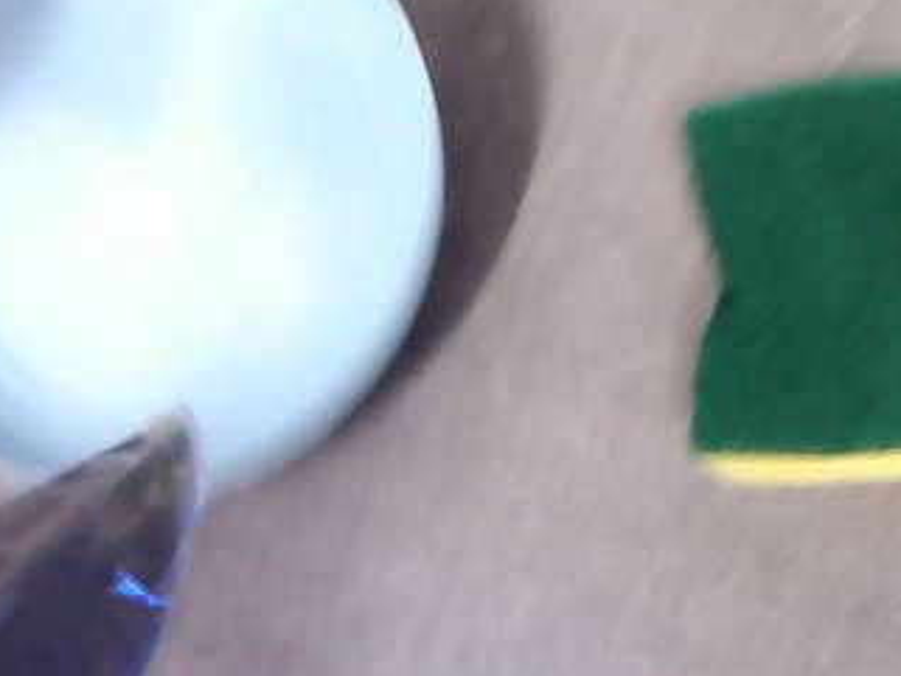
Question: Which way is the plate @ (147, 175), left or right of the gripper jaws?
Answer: left

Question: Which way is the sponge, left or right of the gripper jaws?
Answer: right

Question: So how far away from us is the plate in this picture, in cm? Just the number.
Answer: 43.3

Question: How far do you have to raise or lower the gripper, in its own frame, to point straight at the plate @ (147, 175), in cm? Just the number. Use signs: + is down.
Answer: 7.3

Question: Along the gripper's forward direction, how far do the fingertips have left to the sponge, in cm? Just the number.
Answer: 17.2

